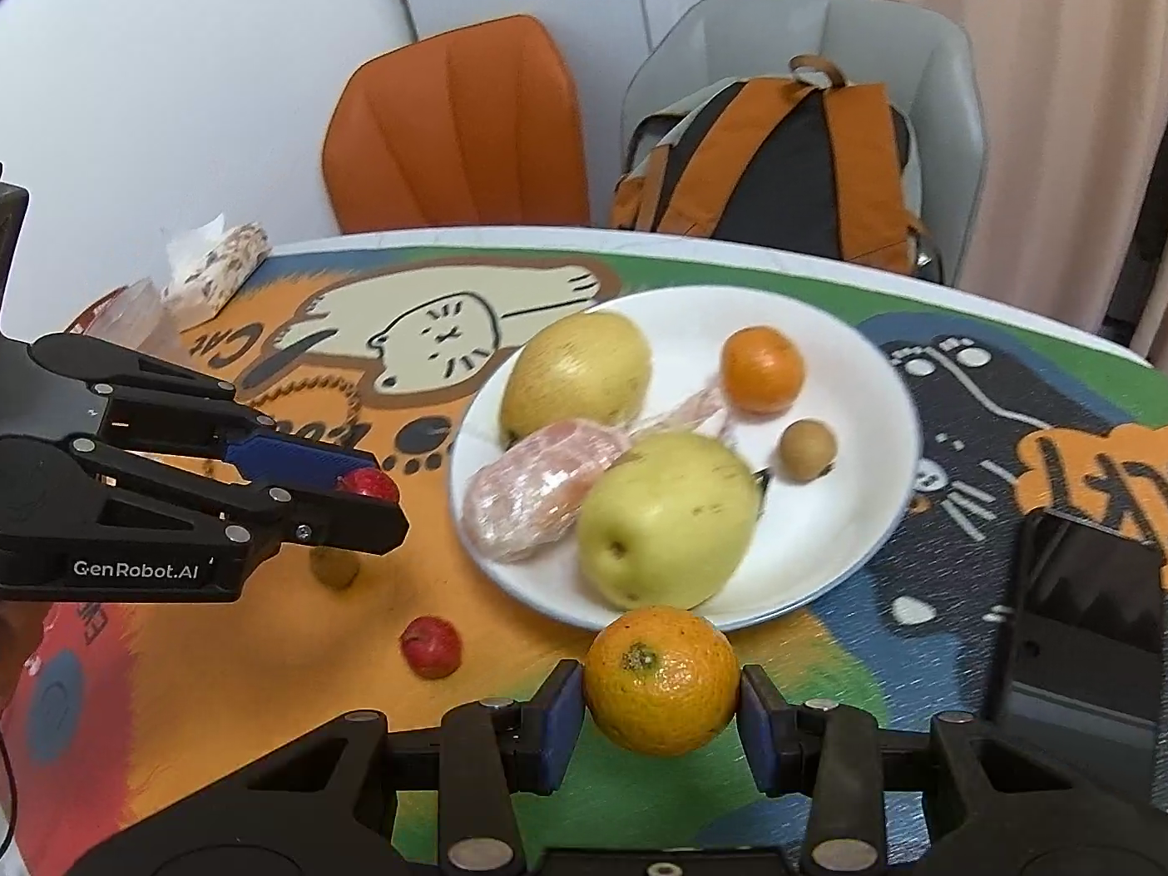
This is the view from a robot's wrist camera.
Question: What's the actual width across the large yellow-green pear at (667, 523) (m)? A rough figure will do. Just the number.
Answer: 0.07

Question: In this picture, how far from the camera is the red fruit at (431, 644) (m)? A rough figure will do. Just the number.
Answer: 0.24

Question: Estimate the camera's range to the large yellow-green pear at (667, 523). (Unit: m) A rough figure will do. Just the number.
Answer: 0.20

